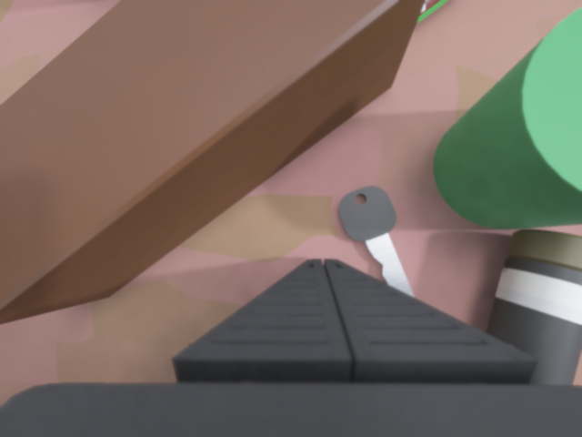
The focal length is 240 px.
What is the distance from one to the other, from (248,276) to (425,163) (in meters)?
0.079

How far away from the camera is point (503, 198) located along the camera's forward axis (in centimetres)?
6.0

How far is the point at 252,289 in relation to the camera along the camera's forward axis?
94 mm

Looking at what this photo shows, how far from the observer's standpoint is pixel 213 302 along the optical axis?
9.6 cm

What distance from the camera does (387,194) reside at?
8.9 centimetres

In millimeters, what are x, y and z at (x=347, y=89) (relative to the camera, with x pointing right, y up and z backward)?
(17, 39, -73)

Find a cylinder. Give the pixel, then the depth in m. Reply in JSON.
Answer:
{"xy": [521, 142], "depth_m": 0.048}

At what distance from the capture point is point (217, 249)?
0.321 feet

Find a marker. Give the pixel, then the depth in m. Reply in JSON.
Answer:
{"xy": [542, 302], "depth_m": 0.063}

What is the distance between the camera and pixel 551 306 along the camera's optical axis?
0.062 meters

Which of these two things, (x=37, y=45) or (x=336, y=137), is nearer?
(x=336, y=137)

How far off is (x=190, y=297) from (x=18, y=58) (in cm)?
15.9

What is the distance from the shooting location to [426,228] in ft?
0.280

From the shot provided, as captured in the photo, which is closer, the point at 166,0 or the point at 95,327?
the point at 166,0

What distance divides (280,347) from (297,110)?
0.190ft

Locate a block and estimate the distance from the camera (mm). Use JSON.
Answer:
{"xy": [172, 129], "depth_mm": 58}

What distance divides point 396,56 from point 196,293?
11.0 centimetres

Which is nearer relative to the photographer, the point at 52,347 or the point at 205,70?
the point at 205,70

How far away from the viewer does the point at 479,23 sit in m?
0.089

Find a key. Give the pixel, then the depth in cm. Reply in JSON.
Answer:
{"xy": [375, 230], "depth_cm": 8.5}

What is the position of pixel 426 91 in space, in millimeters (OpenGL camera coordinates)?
(51, 48, -90)
